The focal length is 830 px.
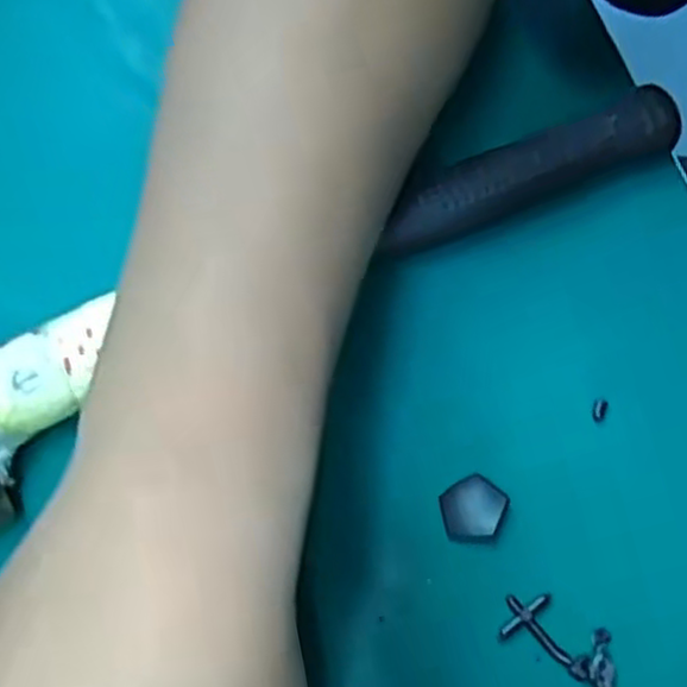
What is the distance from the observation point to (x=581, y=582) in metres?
0.220

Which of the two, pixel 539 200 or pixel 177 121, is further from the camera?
pixel 539 200

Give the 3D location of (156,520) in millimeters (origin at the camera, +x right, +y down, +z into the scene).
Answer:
(-37, 35, 164)

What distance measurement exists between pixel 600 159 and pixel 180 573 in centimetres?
18.7

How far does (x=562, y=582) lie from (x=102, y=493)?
125 millimetres

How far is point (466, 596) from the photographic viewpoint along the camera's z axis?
22.1 centimetres

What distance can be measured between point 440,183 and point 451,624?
0.133 meters

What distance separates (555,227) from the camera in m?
0.275

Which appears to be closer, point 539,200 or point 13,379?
point 13,379

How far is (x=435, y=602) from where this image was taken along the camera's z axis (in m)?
0.221

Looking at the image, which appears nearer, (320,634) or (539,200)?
(320,634)

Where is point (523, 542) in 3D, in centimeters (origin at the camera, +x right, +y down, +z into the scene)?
(5.2, 5.7, 22.6)

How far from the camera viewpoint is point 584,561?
22.3 centimetres

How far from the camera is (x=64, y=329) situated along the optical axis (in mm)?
242

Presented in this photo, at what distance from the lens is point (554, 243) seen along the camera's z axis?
0.273 m

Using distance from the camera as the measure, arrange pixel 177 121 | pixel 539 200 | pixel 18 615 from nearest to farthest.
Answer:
pixel 18 615
pixel 177 121
pixel 539 200

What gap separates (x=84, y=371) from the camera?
0.783 feet

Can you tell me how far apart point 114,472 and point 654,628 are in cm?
14.8

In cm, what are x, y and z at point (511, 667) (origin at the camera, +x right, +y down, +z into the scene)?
(4.6, 8.8, 21.0)

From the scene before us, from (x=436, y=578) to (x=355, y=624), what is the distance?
0.085 feet

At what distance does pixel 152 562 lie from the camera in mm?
161

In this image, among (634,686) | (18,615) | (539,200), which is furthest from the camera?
(539,200)

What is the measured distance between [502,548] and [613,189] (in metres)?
0.129
